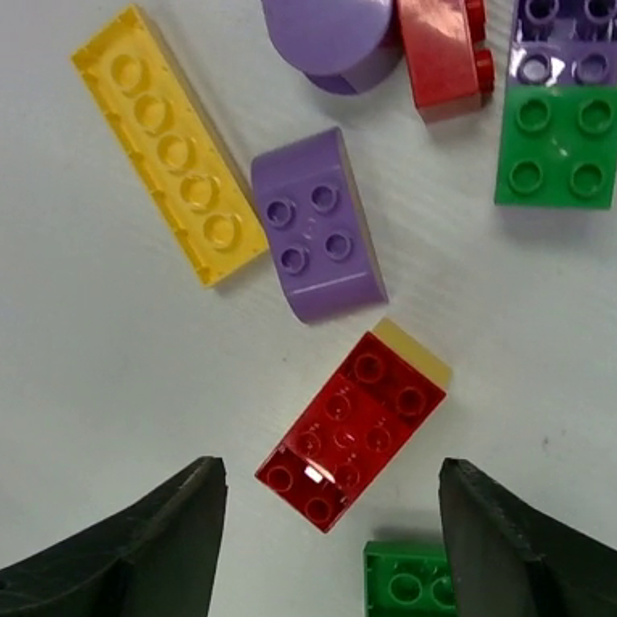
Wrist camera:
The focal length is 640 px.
Which sideways direction is toward the green brick at pixel (x=563, y=129) for the gripper, left or right?

right

Left or right: which way does the purple brick at pixel (x=305, y=189) travel to reach the yellow brick at pixel (x=136, y=81) in this shot?

left

Which direction on screen, down or up, brings the yellow brick at pixel (x=136, y=81) to the purple brick at pixel (x=305, y=189)?

down

